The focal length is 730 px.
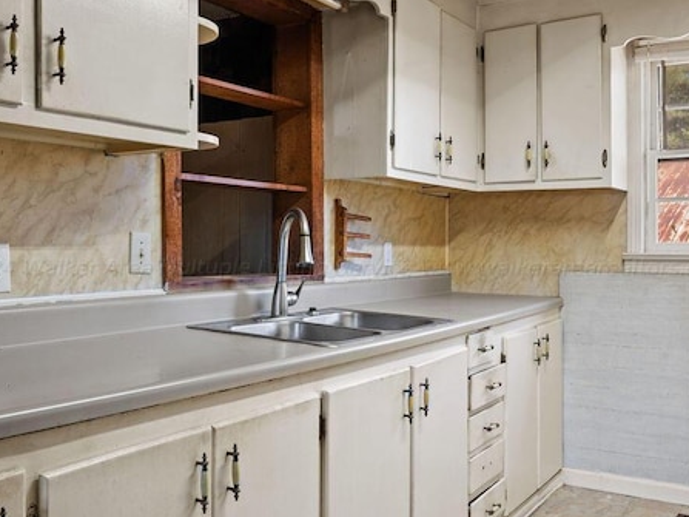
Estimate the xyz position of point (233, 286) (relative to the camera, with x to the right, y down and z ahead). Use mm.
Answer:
(-377, 94, 2471)

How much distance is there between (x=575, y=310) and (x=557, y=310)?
112 millimetres

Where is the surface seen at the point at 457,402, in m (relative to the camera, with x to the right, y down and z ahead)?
(0.36, 0.46, 2.36)

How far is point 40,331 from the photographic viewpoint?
1.76m

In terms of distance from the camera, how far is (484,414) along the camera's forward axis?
8.47 feet

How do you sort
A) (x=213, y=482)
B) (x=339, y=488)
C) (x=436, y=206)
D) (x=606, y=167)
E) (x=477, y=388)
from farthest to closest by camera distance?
(x=436, y=206) → (x=606, y=167) → (x=477, y=388) → (x=339, y=488) → (x=213, y=482)

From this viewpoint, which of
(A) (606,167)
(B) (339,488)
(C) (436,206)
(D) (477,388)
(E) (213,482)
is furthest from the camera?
(C) (436,206)

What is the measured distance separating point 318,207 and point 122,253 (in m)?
1.00

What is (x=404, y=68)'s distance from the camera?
111 inches

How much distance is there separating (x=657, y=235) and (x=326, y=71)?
1681 millimetres

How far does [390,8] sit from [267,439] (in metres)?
1.79

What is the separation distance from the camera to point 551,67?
3.29 meters

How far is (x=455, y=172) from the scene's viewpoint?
3181mm

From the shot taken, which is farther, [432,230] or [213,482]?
[432,230]

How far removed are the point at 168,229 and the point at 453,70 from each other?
1587 mm

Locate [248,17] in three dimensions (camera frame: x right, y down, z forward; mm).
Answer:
(-383, -963, 2932)

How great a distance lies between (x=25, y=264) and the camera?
1.79 m

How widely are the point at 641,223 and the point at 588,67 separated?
2.46 feet

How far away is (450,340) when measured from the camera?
92.8 inches

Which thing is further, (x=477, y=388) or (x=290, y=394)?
(x=477, y=388)

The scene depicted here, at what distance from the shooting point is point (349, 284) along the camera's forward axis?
293 centimetres

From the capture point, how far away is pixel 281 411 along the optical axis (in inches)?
63.1

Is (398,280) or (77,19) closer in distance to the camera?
(77,19)
